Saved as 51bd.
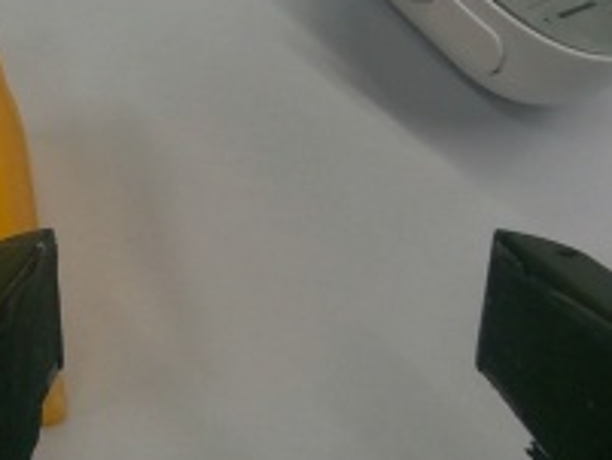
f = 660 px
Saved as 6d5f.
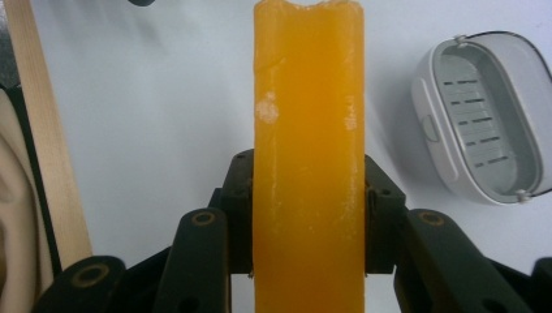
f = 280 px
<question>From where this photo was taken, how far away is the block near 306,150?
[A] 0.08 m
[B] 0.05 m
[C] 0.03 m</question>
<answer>A</answer>
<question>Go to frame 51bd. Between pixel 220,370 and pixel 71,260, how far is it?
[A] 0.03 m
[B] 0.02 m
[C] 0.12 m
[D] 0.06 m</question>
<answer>D</answer>
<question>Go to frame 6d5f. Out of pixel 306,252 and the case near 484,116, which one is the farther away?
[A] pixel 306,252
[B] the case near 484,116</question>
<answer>B</answer>
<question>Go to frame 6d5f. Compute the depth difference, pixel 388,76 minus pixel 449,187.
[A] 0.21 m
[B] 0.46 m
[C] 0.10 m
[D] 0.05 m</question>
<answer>D</answer>
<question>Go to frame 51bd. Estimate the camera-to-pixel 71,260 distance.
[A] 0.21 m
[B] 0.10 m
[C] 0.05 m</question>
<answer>A</answer>
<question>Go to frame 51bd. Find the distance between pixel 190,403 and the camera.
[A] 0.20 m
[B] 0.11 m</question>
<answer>A</answer>
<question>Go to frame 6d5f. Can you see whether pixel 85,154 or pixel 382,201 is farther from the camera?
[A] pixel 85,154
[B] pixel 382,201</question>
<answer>A</answer>
